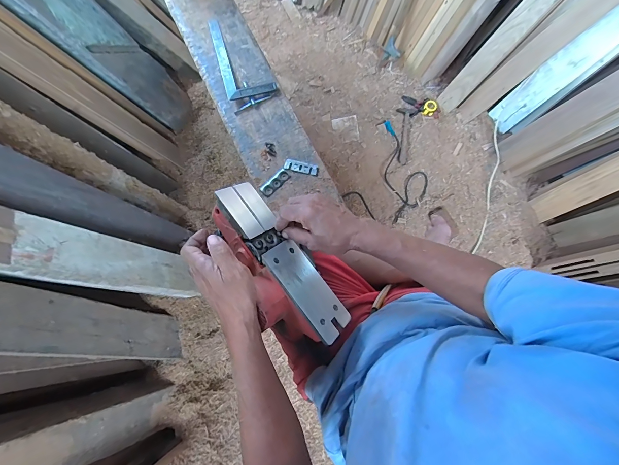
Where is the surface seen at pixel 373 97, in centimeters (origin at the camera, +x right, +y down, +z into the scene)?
(30.5, -64.5, 147.3)

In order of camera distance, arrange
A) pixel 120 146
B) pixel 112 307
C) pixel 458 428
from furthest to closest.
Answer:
1. pixel 120 146
2. pixel 112 307
3. pixel 458 428

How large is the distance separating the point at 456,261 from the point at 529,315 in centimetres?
10.5

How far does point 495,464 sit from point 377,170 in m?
1.276

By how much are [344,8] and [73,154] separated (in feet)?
4.627

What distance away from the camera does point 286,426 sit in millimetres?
391

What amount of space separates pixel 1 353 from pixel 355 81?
1560mm

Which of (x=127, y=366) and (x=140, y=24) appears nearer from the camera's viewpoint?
(x=127, y=366)

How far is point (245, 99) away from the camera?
81.1 cm

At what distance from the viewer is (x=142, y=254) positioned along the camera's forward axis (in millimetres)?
846

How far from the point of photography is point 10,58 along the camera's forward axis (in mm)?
795

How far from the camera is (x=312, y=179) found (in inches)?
29.32

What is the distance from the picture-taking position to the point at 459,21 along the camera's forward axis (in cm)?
120.7

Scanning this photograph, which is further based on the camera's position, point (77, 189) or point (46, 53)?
point (46, 53)

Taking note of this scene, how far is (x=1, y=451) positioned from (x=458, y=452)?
736mm

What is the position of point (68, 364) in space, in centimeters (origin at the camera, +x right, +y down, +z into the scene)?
(-56.4, 31.0, 72.0)

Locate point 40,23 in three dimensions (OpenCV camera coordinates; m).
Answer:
(-0.756, -0.586, 0.864)

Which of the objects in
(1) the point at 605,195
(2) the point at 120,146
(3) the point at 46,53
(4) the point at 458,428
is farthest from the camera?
(1) the point at 605,195

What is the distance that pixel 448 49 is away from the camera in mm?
1309

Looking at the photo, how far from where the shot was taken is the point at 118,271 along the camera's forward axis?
775 millimetres

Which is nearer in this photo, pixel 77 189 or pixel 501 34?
pixel 77 189

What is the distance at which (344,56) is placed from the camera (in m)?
1.547

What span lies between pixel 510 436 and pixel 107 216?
0.943 metres
